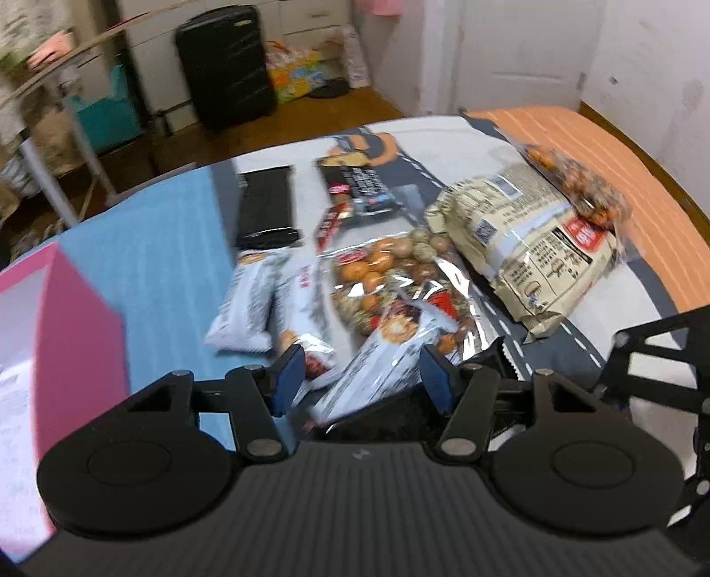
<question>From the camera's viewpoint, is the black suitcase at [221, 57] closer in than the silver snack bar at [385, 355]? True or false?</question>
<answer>false</answer>
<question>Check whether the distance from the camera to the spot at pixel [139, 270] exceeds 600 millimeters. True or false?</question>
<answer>false</answer>
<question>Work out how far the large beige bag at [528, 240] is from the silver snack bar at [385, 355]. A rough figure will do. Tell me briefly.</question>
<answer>Approximately 126 millimeters.</answer>
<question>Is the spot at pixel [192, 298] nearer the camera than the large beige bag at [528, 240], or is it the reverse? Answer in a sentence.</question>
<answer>The large beige bag at [528, 240] sits closer.</answer>
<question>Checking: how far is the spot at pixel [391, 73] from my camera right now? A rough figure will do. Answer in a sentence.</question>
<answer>I'd say 1250 millimeters.</answer>
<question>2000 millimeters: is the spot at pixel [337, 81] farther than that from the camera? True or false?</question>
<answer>false</answer>
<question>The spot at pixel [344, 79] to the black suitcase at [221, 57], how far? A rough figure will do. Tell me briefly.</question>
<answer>Best guess: 693 millimeters.</answer>
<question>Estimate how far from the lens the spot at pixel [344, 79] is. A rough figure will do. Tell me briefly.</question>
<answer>1506 millimeters from the camera.</answer>
